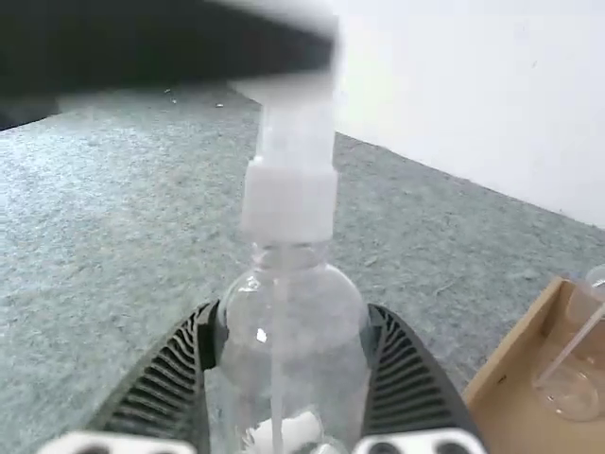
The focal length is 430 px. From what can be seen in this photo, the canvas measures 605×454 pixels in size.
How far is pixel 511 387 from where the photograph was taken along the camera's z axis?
267 millimetres

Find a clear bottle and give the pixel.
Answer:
[288,331]

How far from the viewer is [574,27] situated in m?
0.35

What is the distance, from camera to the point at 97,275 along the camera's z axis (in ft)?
1.02

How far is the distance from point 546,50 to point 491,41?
0.05 metres

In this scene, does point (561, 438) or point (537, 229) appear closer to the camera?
point (561, 438)

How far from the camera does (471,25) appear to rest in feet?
1.29

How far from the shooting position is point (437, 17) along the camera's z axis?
40.9 centimetres

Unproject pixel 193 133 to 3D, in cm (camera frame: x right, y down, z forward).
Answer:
(-13.3, -10.6, 48.3)

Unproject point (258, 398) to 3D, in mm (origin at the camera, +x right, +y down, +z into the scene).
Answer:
(-14, 47, 118)

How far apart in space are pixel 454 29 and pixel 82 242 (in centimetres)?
37.9

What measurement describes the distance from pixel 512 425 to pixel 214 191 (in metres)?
0.29

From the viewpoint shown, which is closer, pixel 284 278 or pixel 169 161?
pixel 284 278

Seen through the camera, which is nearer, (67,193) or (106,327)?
(106,327)

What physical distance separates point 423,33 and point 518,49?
0.302 ft

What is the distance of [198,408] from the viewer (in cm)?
8.9

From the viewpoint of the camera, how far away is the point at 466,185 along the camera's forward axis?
43.1cm

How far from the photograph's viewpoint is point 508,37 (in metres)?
0.38
